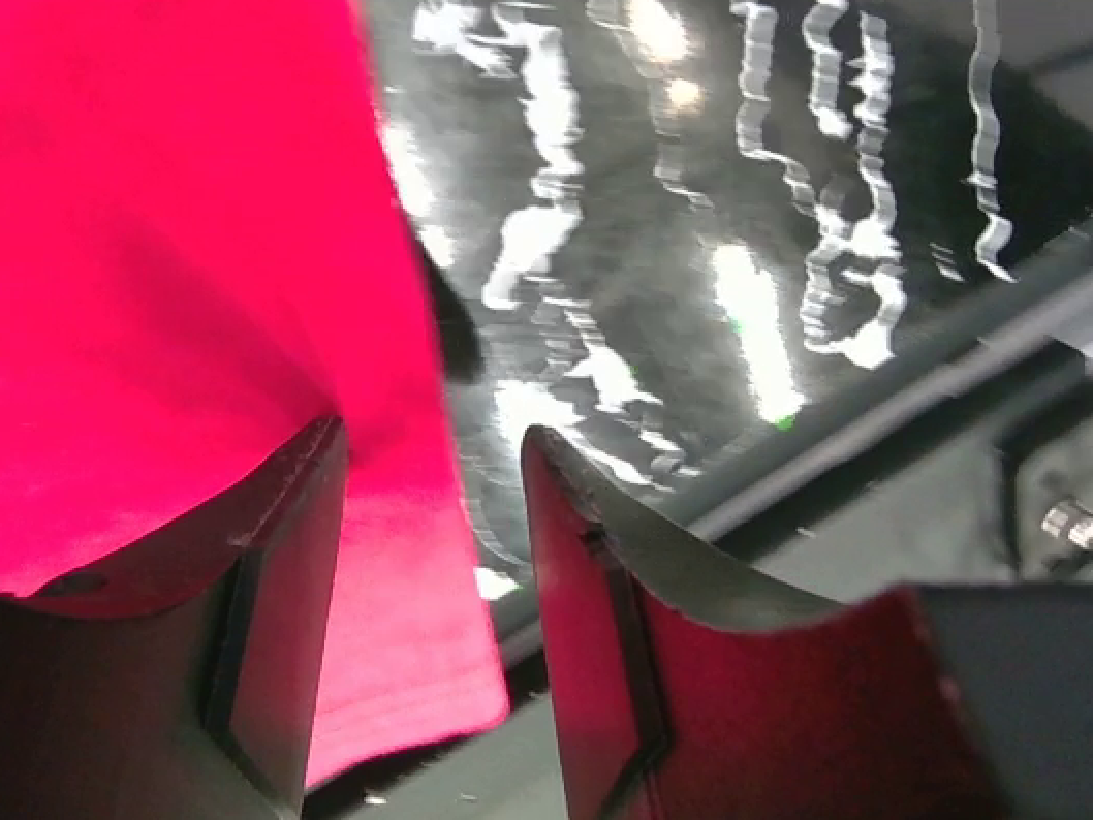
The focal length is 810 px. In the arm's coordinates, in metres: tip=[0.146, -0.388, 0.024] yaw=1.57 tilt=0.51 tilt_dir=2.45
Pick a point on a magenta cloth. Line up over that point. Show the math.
Magenta cloth: pixel (94, 234)
Spot straight below the gripper: (420, 422)
Offset right in the picture ≈ -0.052 m
Offset up in the picture ≈ 0.044 m
Picture right, in the arm's axes = (cos(yaw), sin(yaw)) = (cos(1.57), sin(1.57)) = (0.001, 1.000)
Picture up, in the arm's axes = (-sin(yaw), cos(yaw)) = (-1.000, 0.001)
Move = offset right × picture right + offset up × picture up = -0.052 × (0.001, 1.000) + 0.044 × (-1.000, 0.001) = (-0.044, -0.052) m
Goal = tip + move = (0.146, -0.388) + (-0.044, -0.052) = (0.102, -0.440) m
Length of the move = √((-0.044)² + (-0.052)²) = 0.068 m
Already lined up (within 0.02 m)? 0.068 ≥ 0.02, so no
